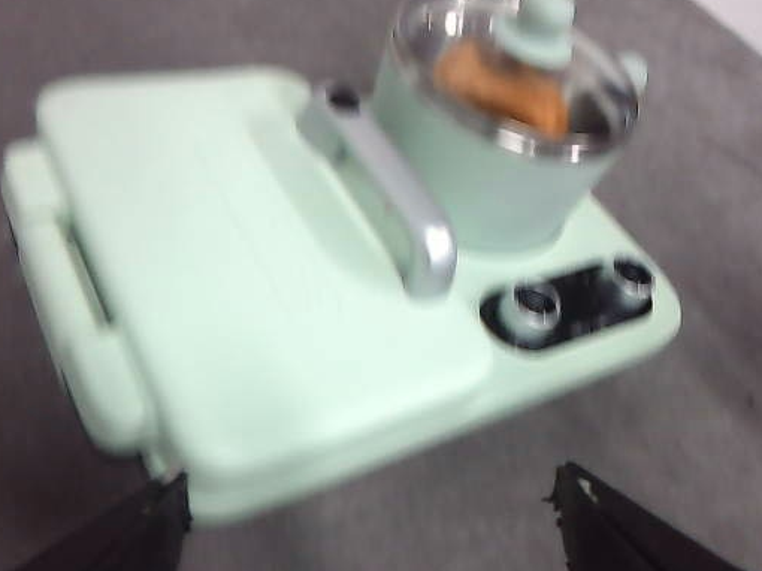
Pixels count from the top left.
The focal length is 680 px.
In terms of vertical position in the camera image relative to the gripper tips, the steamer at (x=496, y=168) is further up.
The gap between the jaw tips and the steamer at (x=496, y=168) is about 28.0 centimeters.
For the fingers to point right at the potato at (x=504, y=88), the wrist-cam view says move up.
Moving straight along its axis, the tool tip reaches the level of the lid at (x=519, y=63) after 32.0 centimeters.
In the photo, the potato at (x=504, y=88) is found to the right of the gripper.
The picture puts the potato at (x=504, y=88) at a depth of 39.7 centimeters.
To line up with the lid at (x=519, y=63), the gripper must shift right.
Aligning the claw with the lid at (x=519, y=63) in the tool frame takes 8.4 centimeters right and 7.5 centimeters up.
